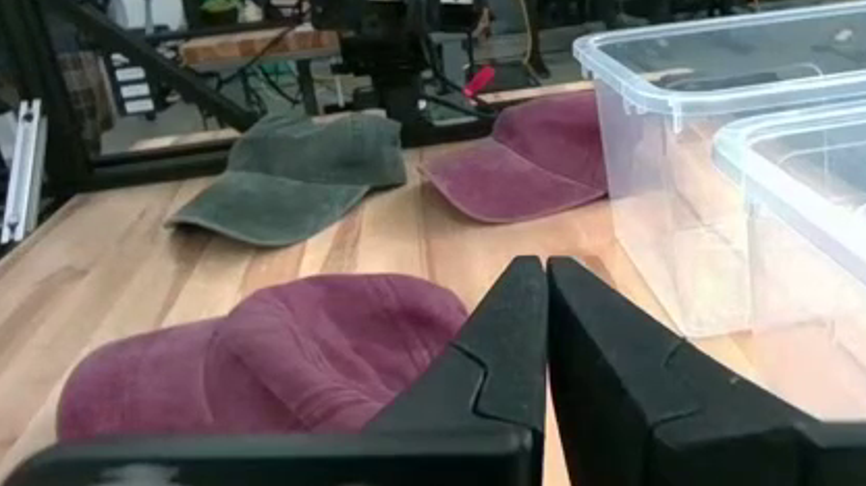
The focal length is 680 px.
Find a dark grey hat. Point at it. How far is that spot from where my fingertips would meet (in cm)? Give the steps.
Where the fingertips would meet: pixel (556, 295), depth ≈ 10.9 cm
Dark grey hat: pixel (308, 167), depth ≈ 61.3 cm
Forward = object depth − fingertip depth = 61.3 − 10.9 = 50.4 cm
Right of the fingertips ≈ -17.5 cm
Down from the fingertips ≈ -3.0 cm
Straight-line distance = √(forward² + right² + down²) = √(50.4² + (-17.5)² + (-3.0)²) = 53.4 cm
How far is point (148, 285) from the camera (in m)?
0.518
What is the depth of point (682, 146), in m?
0.335
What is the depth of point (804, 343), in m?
0.305
